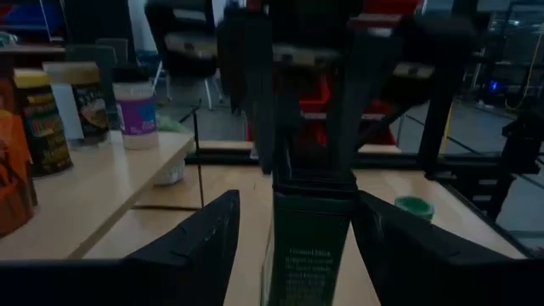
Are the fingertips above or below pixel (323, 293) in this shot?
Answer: In the shot, the fingertips are above pixel (323, 293).
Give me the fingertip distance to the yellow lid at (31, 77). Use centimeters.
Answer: Estimated at 30.5 centimetres.
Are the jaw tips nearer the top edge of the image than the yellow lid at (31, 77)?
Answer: No.
